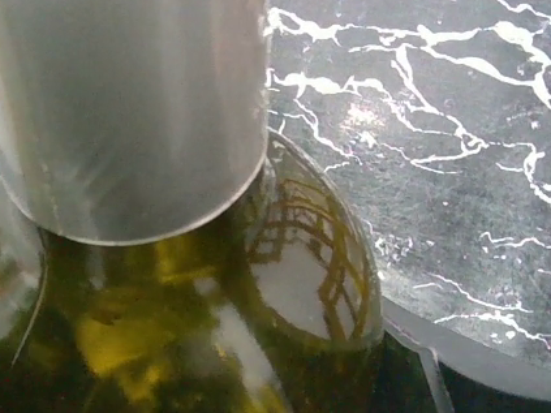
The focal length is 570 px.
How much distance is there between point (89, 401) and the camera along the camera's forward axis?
0.071 m

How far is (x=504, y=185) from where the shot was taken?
1.026 feet

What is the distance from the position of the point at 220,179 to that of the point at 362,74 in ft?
0.874

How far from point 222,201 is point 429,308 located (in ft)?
0.784

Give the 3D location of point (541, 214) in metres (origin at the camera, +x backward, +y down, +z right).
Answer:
(-0.311, 0.004, 0.132)

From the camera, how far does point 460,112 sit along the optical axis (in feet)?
1.054

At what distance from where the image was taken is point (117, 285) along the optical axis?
70 millimetres

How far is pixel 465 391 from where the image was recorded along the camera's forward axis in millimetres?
76

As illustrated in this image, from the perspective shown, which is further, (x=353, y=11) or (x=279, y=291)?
(x=353, y=11)

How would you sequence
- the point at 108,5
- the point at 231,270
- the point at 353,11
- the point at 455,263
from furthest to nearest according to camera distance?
1. the point at 353,11
2. the point at 455,263
3. the point at 231,270
4. the point at 108,5

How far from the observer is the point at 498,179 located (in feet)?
1.028

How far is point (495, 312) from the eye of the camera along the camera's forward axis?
11.57 inches

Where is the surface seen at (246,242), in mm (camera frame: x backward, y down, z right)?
(-78, 5, -4)

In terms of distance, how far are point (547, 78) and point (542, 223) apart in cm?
8.2

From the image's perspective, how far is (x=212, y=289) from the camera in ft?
0.244

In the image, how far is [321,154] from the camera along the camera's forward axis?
0.996ft

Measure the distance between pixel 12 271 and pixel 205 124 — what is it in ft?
0.118

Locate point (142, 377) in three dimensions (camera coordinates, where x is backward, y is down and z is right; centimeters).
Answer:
(-7.1, 2.2, -1.7)

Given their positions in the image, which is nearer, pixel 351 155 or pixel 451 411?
pixel 451 411

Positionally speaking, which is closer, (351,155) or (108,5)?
(108,5)

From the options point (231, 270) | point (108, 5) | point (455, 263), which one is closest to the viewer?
point (108, 5)

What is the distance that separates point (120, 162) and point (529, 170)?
297mm

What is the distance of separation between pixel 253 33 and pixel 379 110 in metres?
0.263
